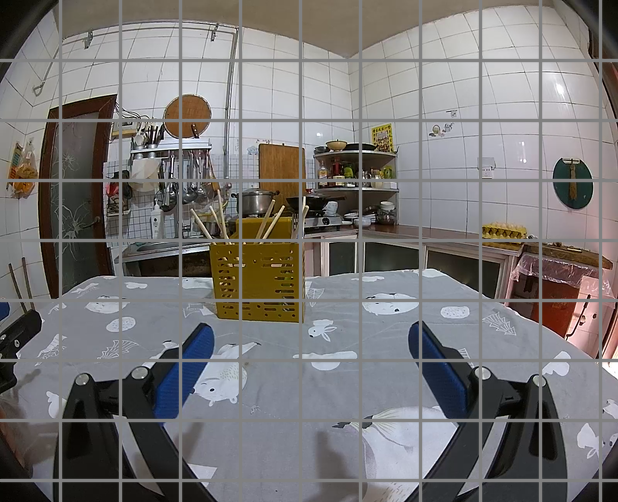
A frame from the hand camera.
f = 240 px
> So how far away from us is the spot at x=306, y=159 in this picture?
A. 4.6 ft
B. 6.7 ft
B.
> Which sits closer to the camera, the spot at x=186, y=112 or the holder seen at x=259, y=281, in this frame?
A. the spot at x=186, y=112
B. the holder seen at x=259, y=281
B.
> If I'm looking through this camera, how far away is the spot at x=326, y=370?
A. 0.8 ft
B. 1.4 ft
A.
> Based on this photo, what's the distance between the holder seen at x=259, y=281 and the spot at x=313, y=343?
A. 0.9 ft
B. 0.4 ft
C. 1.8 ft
B.
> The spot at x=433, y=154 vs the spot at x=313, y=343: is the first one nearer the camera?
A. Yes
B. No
B.
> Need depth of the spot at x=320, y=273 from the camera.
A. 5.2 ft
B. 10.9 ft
A.
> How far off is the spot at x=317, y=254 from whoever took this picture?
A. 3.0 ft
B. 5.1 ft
B.
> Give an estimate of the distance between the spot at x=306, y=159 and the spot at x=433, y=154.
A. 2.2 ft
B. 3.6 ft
B.
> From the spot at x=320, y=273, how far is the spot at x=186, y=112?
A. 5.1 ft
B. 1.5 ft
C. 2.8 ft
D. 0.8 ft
A.
